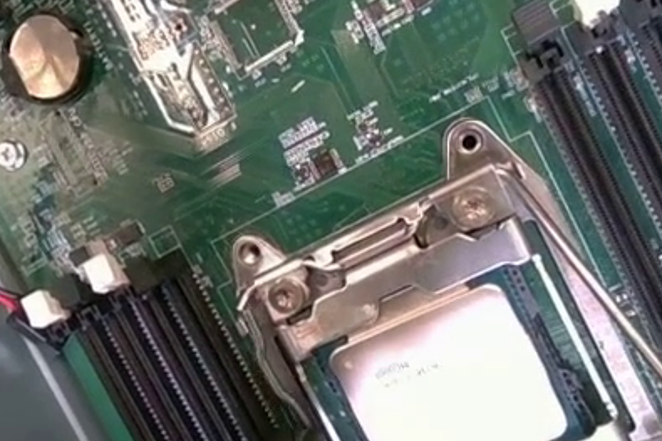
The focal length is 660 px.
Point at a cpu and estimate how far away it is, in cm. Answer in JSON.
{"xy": [463, 378], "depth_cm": 14.8}
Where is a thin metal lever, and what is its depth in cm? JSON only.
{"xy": [629, 327], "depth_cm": 13.9}
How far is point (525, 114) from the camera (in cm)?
14.0
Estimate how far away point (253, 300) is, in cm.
16.4
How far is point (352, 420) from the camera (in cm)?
16.2
